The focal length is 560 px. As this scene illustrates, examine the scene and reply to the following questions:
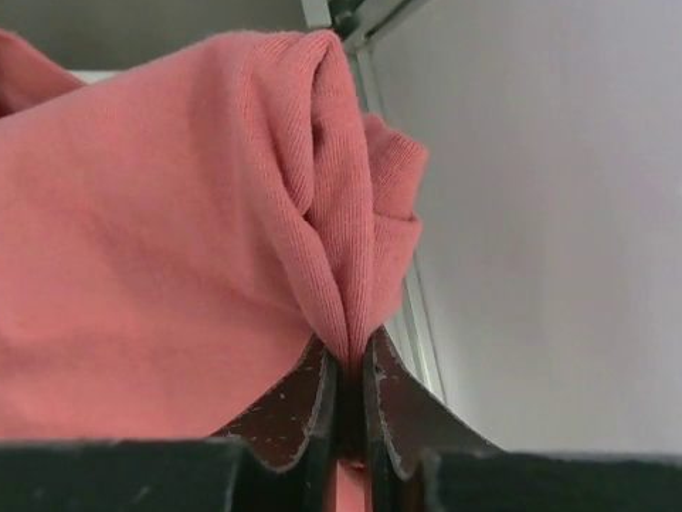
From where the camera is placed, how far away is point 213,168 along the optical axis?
5.78 inches

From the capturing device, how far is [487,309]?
0.31 meters

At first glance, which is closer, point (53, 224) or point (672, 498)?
point (672, 498)

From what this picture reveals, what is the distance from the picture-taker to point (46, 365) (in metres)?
0.17

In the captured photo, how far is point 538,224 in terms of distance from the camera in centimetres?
25.7

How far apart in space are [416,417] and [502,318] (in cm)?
22.6

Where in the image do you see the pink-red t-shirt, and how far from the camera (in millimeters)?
(126, 241), 164 millimeters

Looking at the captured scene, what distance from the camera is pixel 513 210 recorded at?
27.0cm

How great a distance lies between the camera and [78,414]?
0.578ft

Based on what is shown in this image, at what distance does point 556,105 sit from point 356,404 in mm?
185

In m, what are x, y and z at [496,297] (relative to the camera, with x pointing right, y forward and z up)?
(0.084, 0.296, -0.022)

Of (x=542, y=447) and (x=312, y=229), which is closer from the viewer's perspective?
(x=312, y=229)

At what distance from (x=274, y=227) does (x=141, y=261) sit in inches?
2.38

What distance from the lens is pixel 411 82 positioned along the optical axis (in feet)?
1.06

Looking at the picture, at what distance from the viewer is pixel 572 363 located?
0.842 ft

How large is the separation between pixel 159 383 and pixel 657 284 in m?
0.18

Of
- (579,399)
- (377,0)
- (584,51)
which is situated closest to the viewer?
(584,51)

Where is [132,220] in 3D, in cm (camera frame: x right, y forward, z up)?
(-6.0, 16.2, 1.0)
